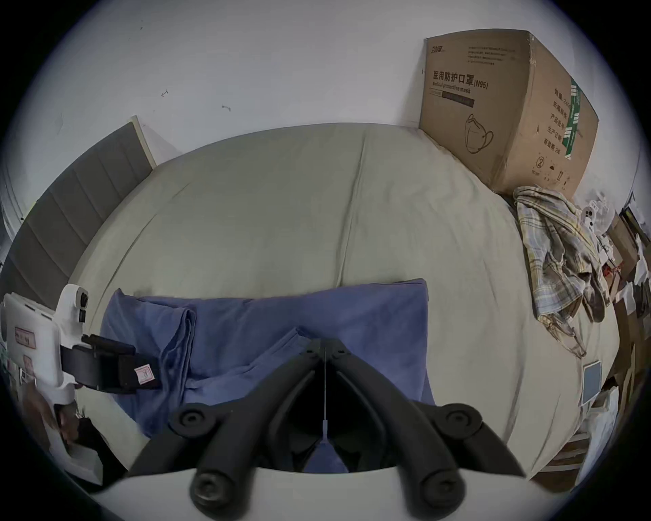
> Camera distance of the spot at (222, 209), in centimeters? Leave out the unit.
34.4
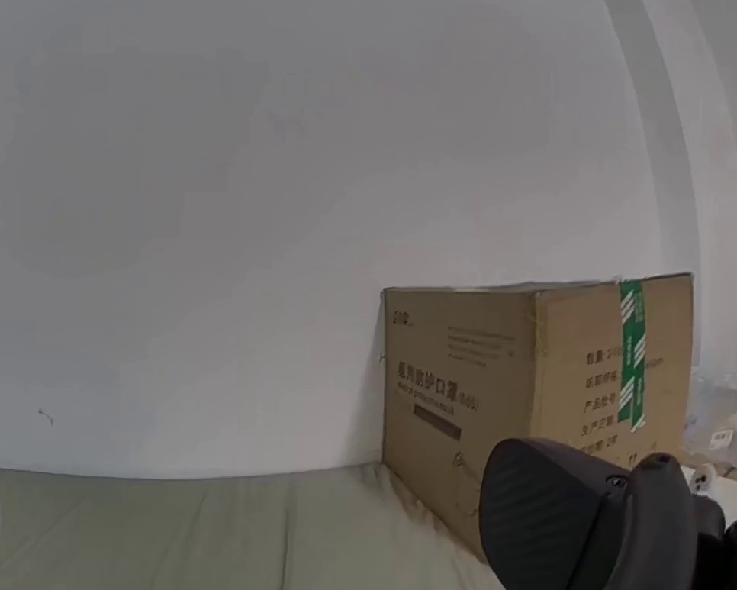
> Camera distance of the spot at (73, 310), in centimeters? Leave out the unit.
94.5
